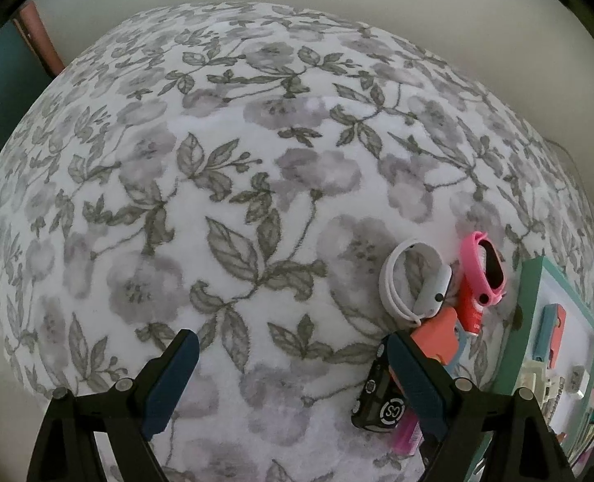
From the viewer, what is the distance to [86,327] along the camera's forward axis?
0.149 metres

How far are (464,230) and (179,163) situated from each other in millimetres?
257

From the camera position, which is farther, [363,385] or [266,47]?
[266,47]

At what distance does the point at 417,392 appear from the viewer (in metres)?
0.075

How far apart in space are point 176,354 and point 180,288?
90mm

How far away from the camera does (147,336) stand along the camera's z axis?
0.501ft

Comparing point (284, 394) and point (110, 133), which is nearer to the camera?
point (284, 394)

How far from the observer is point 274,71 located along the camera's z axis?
9.29 inches

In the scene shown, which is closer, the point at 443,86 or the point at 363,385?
the point at 363,385

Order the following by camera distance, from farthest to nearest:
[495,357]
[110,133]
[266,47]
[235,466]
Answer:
[266,47]
[110,133]
[495,357]
[235,466]

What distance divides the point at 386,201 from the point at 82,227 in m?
0.274

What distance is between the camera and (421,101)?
23.7 centimetres

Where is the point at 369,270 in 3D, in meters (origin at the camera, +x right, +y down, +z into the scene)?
(0.053, 0.021, 0.177)

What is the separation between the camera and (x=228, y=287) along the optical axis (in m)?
0.168

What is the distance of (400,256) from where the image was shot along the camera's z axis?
0.181 meters

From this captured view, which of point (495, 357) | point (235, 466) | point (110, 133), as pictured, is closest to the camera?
point (235, 466)

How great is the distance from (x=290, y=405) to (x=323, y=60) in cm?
35.1

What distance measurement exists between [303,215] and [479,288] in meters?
0.145

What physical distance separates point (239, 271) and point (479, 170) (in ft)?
0.859

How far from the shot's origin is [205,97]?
0.220 meters

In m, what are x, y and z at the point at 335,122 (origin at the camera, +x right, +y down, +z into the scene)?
(0.036, -0.111, 0.215)

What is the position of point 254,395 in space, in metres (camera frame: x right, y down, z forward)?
(-0.029, 0.105, 0.147)

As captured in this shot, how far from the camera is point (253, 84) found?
0.747 ft
